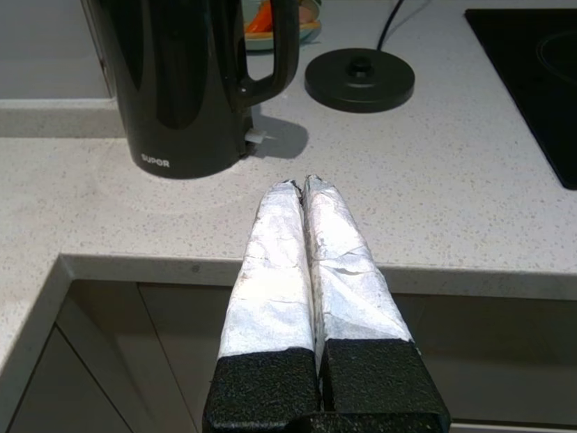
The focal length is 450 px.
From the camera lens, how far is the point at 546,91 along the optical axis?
1.909 ft

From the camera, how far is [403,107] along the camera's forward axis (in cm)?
56.8

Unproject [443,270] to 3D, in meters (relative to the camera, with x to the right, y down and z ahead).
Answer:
(0.135, 0.047, 0.401)

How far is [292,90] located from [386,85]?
4.74 inches

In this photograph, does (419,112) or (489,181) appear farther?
(419,112)

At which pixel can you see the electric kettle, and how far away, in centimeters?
(182, 67), 39.1 centimeters

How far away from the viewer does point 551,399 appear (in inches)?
23.77

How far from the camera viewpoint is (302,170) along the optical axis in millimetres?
486

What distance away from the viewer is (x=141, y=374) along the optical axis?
611 mm

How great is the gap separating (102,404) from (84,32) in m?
0.425

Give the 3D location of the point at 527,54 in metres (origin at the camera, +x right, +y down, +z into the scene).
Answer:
(0.333, -0.226, 0.647)

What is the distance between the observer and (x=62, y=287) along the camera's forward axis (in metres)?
0.410

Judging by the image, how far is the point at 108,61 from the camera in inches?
16.04

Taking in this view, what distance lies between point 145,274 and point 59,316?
95mm

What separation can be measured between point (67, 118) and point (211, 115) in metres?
0.196

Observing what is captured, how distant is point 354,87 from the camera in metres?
0.571

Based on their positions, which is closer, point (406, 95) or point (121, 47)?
point (121, 47)

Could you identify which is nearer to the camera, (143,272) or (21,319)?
(21,319)
